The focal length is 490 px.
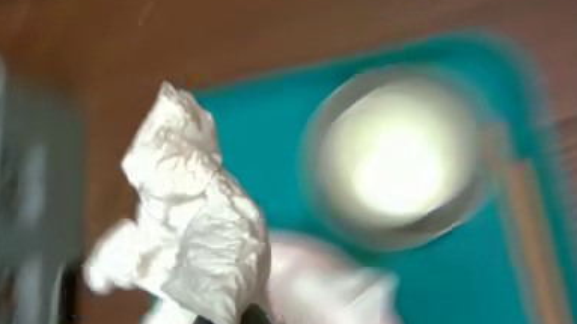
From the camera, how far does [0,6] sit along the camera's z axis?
519mm

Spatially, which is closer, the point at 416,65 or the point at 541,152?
the point at 541,152

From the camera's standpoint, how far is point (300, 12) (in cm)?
42.1

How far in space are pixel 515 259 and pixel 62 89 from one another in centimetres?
42.6

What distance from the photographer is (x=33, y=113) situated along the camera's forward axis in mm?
395

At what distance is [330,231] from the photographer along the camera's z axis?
38.0cm

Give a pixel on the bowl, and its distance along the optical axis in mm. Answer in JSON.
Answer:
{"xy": [393, 160], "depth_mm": 289}

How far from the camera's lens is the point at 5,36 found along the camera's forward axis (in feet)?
1.668

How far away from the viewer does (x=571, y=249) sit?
0.341m

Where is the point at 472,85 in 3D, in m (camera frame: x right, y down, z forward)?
(0.133, -0.056, 0.373)

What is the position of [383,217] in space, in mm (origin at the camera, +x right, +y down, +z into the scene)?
(55, 33, 301)

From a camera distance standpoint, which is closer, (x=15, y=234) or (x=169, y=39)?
(x=15, y=234)

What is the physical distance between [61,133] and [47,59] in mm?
114

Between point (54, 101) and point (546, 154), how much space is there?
0.394 metres

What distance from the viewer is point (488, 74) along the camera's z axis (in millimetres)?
371

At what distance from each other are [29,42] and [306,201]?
13.86 inches

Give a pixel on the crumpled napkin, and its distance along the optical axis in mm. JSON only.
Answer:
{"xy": [187, 220], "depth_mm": 114}

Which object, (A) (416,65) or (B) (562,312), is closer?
(B) (562,312)

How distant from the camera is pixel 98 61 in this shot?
1.538 ft
